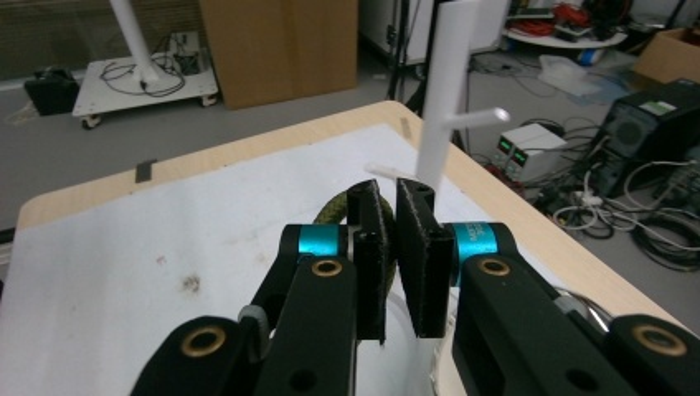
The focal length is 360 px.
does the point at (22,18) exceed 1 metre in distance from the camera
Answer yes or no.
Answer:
Yes
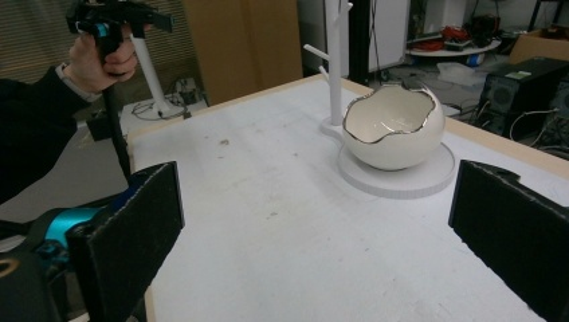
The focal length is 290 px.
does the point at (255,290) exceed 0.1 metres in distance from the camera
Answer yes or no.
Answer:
Yes
